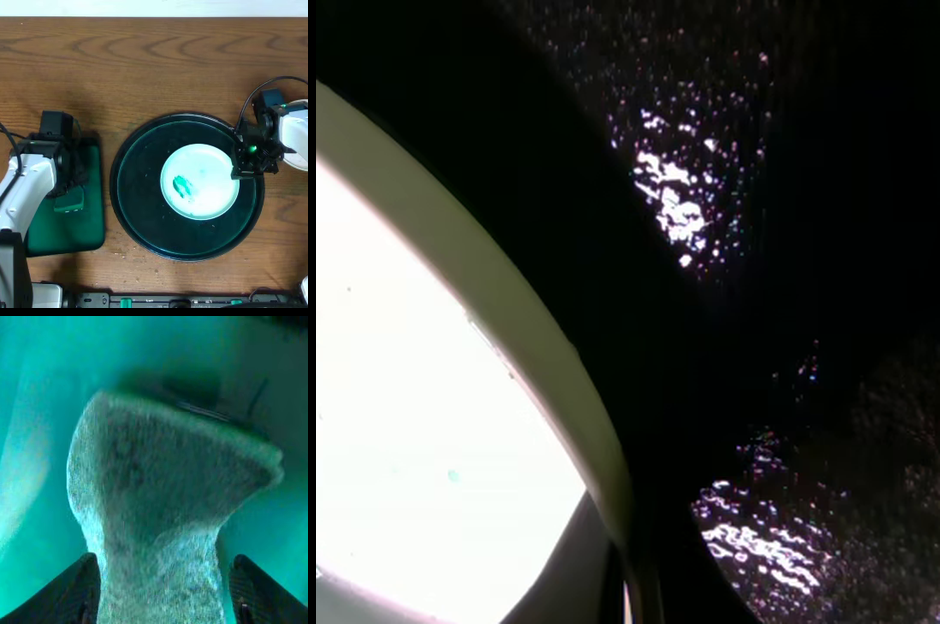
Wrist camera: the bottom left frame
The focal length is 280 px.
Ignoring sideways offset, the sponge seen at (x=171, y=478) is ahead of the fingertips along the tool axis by 11 mm.
